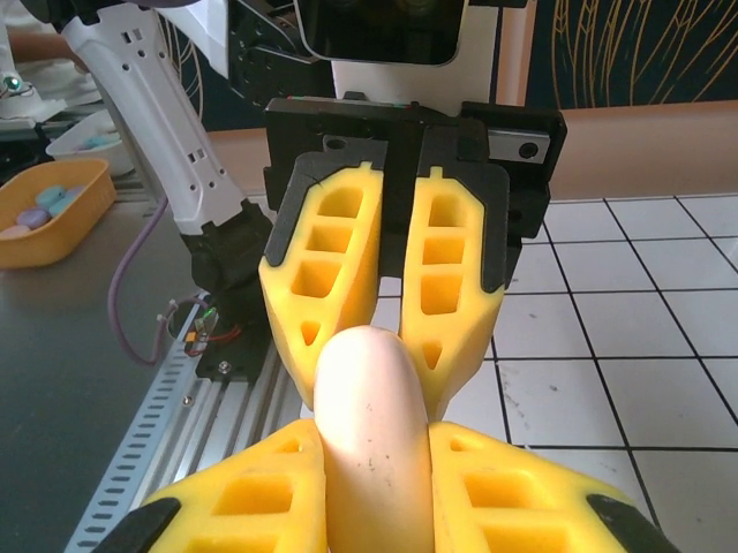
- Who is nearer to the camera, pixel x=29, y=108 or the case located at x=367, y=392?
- the case located at x=367, y=392
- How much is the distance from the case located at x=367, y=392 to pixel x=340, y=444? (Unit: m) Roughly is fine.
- 0.01 metres
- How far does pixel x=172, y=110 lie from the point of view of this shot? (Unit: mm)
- 382 millimetres
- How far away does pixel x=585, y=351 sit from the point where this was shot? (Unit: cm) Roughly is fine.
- 47 centimetres
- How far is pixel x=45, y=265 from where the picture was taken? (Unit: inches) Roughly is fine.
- 27 inches
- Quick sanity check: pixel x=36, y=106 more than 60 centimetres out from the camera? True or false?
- true
